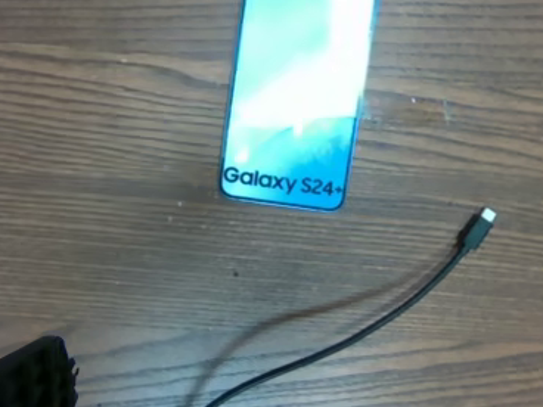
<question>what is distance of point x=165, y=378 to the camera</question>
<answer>0.307 meters.</answer>
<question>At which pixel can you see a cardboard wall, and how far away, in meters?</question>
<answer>Can't see any cardboard wall.</answer>
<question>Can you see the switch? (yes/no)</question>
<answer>No.</answer>
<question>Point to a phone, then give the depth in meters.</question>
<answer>x=303, y=70, 0.272 meters</answer>
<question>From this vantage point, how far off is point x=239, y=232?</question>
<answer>0.294 meters.</answer>
